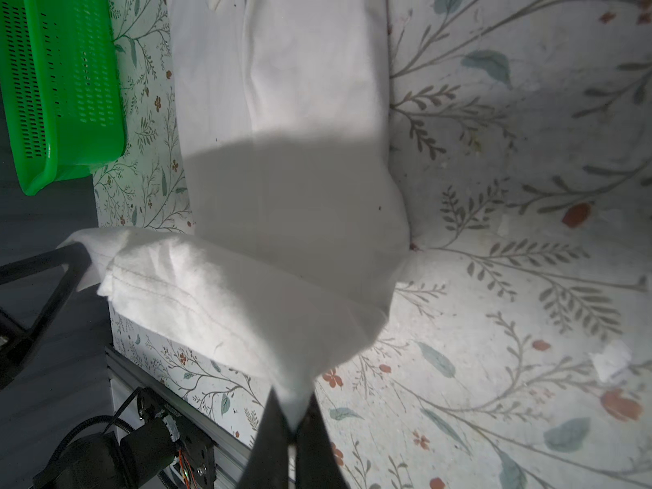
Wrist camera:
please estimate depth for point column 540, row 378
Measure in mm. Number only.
151
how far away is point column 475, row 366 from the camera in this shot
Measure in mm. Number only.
166
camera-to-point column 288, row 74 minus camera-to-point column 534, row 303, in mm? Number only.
46
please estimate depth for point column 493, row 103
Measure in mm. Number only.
145
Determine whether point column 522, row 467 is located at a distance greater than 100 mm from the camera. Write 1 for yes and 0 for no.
1
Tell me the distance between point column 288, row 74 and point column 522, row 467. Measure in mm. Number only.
262
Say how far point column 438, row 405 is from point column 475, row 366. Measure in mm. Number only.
35
